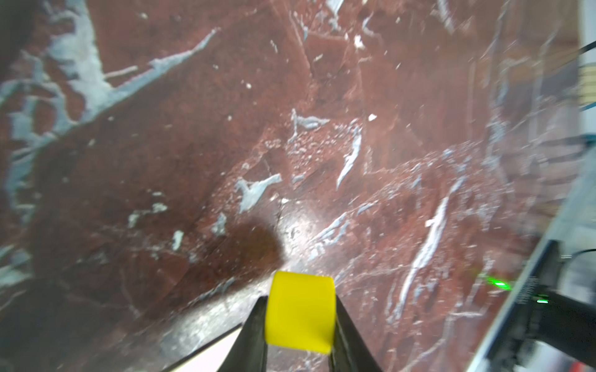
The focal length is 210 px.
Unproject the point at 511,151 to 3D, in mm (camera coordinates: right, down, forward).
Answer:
(229, -34, 223)

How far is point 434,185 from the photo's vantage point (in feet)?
0.555

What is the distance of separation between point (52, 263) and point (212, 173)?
6.2cm

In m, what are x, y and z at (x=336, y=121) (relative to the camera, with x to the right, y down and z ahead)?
(0.022, -0.034, 0.121)

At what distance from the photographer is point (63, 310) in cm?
7.8

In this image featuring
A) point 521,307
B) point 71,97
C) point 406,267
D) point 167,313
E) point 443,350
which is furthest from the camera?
point 521,307

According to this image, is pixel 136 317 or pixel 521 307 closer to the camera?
pixel 136 317

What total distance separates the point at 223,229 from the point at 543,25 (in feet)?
1.210

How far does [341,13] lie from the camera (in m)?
0.114

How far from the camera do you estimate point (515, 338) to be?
0.264 meters

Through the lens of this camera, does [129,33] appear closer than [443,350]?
Yes

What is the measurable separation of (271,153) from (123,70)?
6.4cm

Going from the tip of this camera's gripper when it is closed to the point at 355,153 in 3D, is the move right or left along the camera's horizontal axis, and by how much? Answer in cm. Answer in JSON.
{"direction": "right", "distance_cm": 3.6}

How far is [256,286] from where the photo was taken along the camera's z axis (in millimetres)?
111

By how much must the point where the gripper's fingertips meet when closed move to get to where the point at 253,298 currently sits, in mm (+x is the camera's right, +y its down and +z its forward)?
(-23, 5, 15)

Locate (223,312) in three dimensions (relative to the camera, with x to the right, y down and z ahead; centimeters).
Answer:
(-3.7, 6.0, 10.4)

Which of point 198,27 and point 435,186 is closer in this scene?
point 198,27

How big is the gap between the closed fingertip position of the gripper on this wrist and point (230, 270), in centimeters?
3.6

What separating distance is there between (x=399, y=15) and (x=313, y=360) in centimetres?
21.4

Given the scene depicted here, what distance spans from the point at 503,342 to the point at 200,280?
0.370 metres

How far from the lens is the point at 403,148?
0.148 m

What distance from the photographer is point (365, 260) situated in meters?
0.144

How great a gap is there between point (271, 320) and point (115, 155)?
0.267 feet

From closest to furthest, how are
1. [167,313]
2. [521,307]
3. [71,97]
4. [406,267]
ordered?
1. [71,97]
2. [167,313]
3. [406,267]
4. [521,307]

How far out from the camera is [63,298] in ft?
0.253

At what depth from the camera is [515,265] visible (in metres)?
0.265

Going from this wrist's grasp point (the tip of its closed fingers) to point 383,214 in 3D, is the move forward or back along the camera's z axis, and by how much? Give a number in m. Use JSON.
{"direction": "forward", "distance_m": 0.052}
